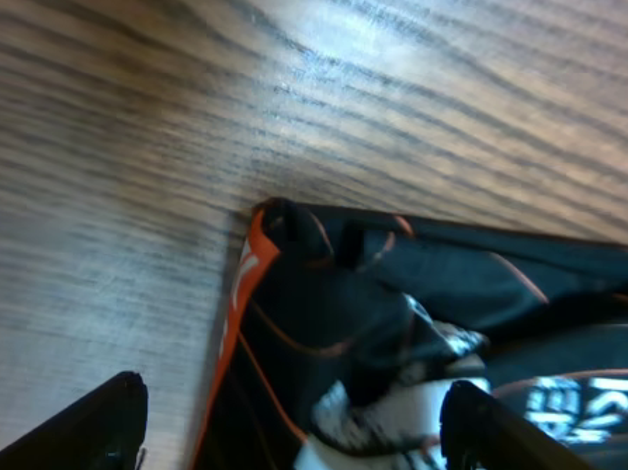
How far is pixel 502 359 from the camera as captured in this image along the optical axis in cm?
13.8

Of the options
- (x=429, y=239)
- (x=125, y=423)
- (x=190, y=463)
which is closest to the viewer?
(x=125, y=423)

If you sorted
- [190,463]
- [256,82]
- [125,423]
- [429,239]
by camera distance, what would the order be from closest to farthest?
[125,423] < [256,82] < [429,239] < [190,463]

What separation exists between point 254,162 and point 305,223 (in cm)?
2.1

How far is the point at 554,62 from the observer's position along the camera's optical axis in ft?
0.380

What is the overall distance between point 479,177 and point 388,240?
0.030m

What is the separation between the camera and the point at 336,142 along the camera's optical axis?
0.114 m

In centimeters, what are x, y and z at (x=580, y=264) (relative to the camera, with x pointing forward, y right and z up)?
(14.2, 8.2, -0.9)

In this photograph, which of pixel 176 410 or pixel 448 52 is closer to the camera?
pixel 448 52

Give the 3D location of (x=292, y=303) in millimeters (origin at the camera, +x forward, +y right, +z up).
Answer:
(117, -6, -18)

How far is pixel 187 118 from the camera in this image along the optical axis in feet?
0.345

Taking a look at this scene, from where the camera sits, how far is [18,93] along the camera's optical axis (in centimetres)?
9.6

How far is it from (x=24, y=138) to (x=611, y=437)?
0.201 m

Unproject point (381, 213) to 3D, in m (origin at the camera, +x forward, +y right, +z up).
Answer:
(0.125, 0.018, 0.006)

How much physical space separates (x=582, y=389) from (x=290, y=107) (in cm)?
12.8

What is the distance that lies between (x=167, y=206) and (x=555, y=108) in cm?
10.4

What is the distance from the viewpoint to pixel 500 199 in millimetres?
130

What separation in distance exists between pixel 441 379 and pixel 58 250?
4.22 inches

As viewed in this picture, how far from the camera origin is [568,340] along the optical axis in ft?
0.462

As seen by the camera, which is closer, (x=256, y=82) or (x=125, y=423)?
(x=125, y=423)

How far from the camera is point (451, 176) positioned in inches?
4.88

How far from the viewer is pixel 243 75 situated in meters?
0.103
